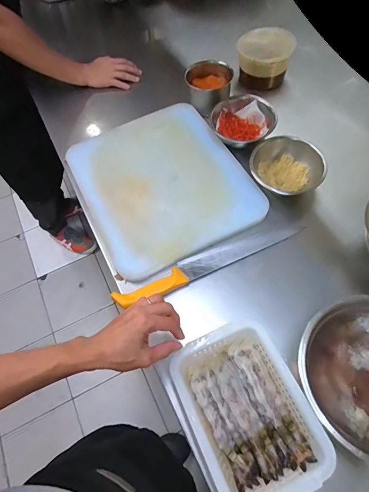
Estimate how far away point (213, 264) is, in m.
0.611
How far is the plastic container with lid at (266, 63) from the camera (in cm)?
85.8
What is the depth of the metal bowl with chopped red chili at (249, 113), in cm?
74.9
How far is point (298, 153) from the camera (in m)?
0.647
